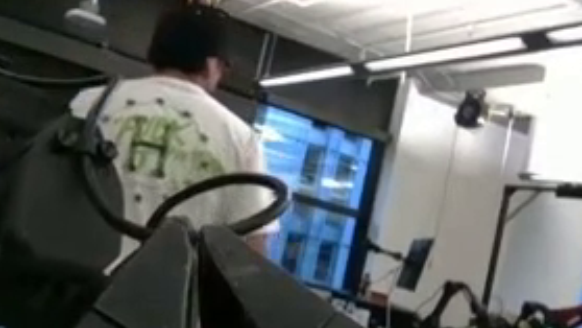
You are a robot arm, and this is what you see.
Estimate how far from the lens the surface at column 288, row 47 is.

202.2 inches

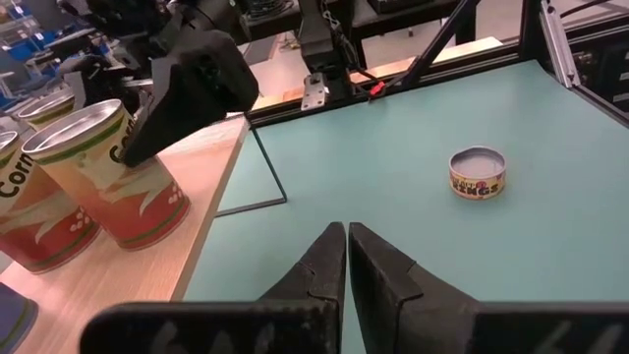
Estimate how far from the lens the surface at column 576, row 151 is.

15.3 inches

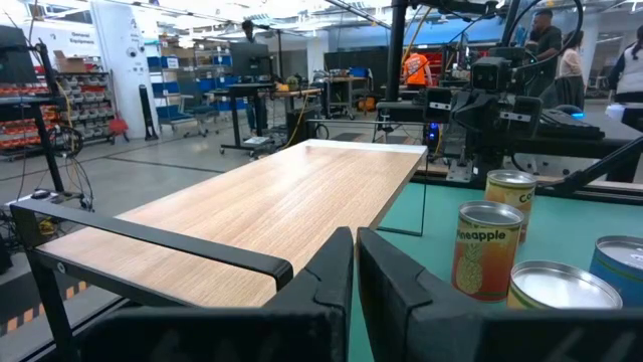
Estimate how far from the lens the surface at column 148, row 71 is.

198.7 inches

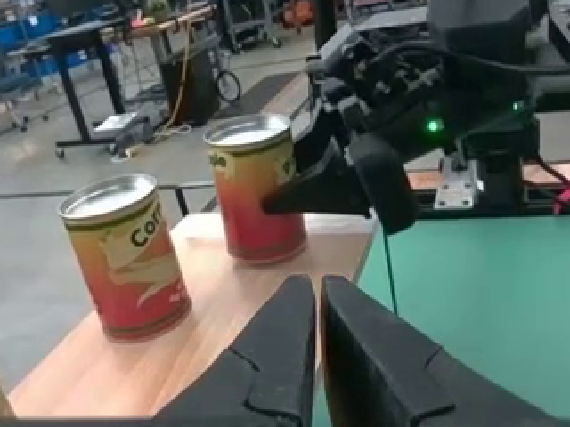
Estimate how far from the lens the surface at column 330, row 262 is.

17.5 inches

